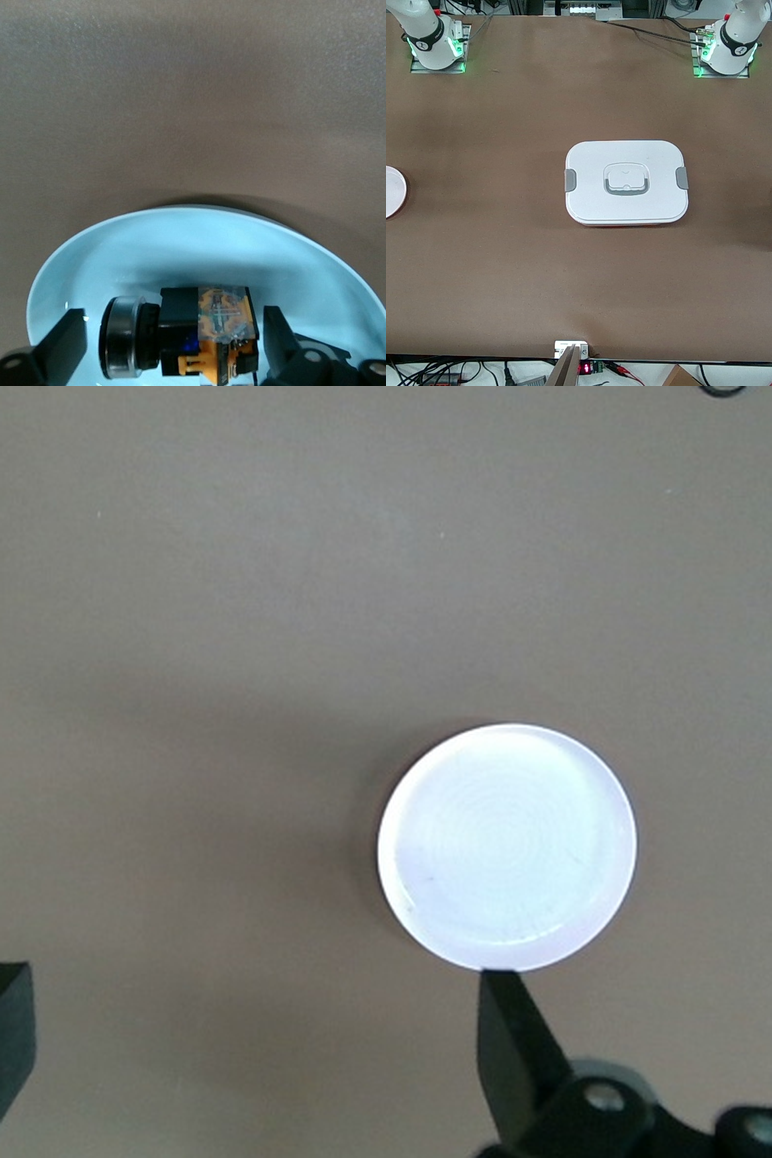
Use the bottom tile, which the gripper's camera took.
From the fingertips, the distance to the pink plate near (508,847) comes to forty-two centimetres.
